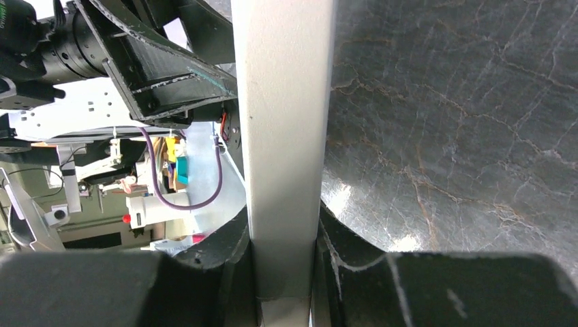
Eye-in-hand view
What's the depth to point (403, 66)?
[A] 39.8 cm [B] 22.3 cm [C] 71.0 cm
B
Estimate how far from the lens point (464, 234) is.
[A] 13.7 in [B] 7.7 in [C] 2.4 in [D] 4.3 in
B
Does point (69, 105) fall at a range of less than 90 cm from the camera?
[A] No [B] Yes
B
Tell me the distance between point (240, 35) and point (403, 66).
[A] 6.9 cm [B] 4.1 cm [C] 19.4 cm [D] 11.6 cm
C
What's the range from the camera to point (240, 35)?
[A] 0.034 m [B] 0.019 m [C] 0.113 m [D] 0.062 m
D
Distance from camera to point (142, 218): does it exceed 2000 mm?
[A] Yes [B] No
B
